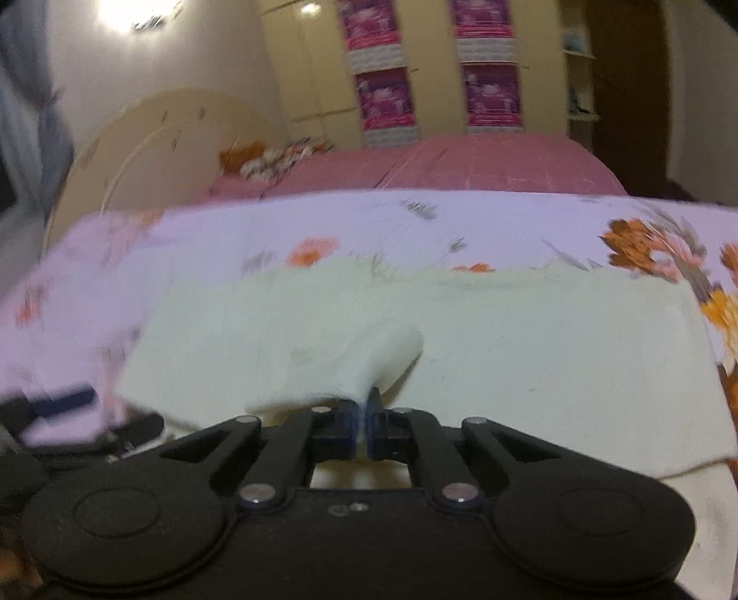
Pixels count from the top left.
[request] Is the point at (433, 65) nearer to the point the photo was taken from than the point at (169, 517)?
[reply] No
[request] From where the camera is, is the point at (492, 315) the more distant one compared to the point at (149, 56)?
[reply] No
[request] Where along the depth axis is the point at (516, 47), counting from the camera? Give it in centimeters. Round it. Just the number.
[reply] 157
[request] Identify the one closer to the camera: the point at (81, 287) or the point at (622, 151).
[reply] point at (81, 287)
